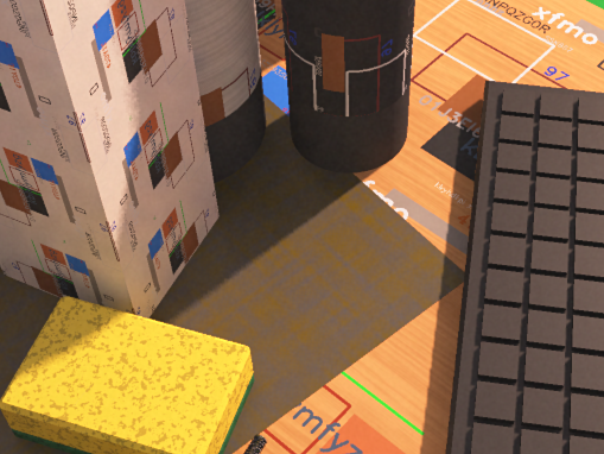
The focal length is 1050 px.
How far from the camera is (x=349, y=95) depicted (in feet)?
1.569

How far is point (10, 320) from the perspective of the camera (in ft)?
1.558

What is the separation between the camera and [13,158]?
40.4 cm

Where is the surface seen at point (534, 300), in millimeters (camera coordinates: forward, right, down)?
(450, 100, 31)

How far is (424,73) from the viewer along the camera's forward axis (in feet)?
1.845

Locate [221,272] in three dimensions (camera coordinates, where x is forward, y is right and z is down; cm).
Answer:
(48.6, -3.7, 2.1)

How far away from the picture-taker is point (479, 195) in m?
0.491

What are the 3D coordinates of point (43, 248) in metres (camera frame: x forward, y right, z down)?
(0.451, -0.109, 0.009)

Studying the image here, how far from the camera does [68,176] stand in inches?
15.55

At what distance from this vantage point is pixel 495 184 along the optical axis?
1.609 ft

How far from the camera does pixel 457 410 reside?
1.385 ft

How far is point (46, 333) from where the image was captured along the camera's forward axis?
43.8 centimetres
